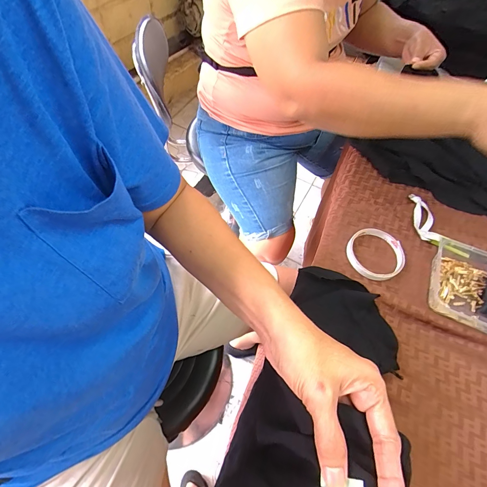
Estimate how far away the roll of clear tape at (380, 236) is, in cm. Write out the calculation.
Edges: (345, 254), (404, 254)
True size ≈ 9.2 cm
Size in the image = 404 - 345 = 59 px
Focal length ≈ 290 px
Distance from the camera = focal length × true size / size in the image = 290 × 9.2 / 59 = 45.2 cm
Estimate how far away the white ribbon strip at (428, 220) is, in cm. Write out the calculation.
Edges: (411, 194), (436, 246)
True size ≈ 9.7 cm
Size in the image = √((436 - 411)² + (246 - 194)²) = 58 px
Distance from the camera = focal length × true size / size in the image = 290 × 9.7 / 58 = 48.5 cm
